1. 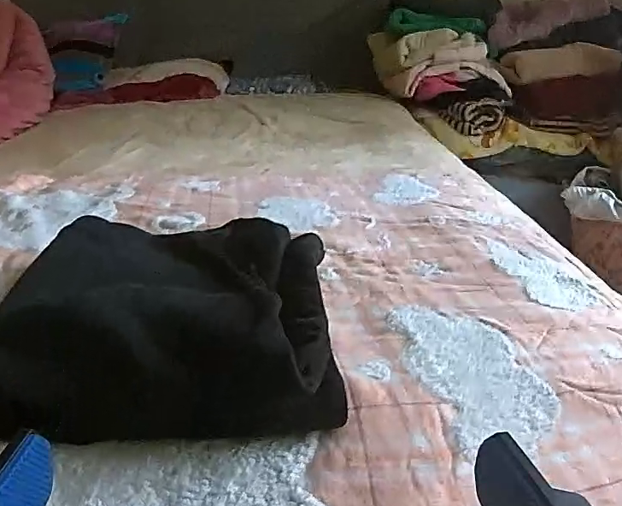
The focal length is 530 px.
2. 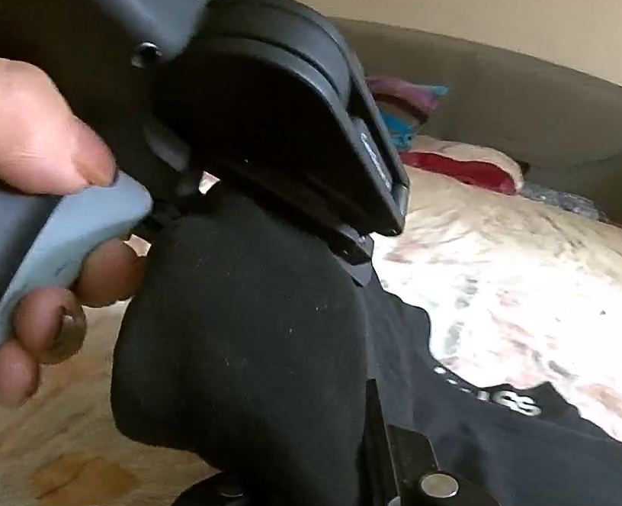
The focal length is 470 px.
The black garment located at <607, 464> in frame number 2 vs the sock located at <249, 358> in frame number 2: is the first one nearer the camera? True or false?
false
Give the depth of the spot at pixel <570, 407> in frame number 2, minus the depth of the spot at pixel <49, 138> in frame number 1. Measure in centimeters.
-86.7 cm
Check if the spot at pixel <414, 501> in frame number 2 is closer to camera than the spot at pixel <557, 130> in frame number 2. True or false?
true
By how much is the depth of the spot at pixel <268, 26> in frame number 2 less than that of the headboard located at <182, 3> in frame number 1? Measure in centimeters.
182.1 cm
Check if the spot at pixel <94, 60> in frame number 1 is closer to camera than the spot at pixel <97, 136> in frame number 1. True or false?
false
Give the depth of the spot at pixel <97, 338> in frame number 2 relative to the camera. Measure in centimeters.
29.6 cm
